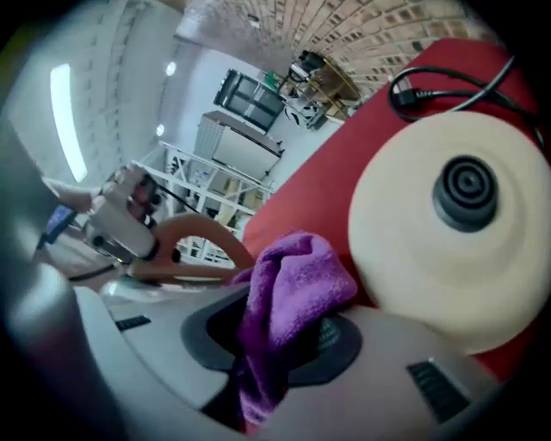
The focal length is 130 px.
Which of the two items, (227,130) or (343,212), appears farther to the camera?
(227,130)

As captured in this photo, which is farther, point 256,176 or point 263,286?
point 256,176

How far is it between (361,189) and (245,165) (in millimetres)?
2928

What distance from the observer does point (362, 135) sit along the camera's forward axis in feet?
0.421

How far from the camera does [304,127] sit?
5.499ft

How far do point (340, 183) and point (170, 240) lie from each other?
0.652 ft

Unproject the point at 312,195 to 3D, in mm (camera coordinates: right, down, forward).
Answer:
(51, -31, 173)

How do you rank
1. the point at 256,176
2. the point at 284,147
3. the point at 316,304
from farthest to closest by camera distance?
the point at 256,176 → the point at 284,147 → the point at 316,304

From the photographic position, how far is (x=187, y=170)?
59.24 inches

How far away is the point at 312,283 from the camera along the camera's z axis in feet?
0.229

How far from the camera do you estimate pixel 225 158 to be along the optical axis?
254.2 cm

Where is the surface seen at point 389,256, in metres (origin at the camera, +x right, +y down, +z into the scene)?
(0.069, 0.023, 0.062)

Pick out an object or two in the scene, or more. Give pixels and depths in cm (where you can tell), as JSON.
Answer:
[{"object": "black power cord", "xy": [447, 81]}, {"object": "purple cloth", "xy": [293, 283], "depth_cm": 7.2}]

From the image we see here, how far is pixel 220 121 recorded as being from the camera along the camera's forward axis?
6.461 feet

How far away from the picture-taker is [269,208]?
0.285 meters

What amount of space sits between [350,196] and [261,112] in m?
5.929

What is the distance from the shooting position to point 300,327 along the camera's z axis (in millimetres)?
61

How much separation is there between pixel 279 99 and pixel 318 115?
389.2cm
